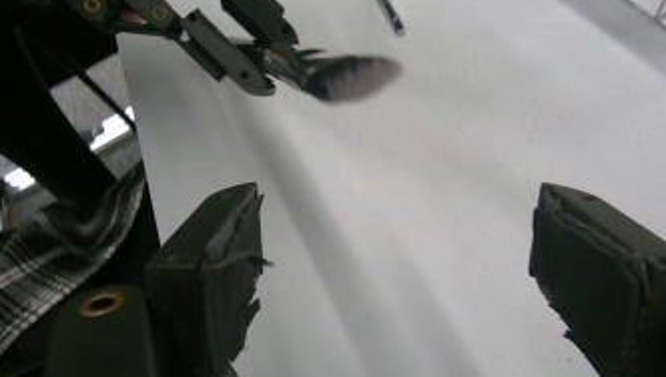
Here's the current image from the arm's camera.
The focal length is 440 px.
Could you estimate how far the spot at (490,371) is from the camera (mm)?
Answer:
173 millimeters
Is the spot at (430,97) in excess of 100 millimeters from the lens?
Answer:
Yes
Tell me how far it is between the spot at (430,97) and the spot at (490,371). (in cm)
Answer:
14.7 centimeters
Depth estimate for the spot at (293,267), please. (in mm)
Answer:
222 millimeters
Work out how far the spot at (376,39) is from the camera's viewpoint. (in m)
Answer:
0.280 meters
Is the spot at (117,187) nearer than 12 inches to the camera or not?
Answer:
No
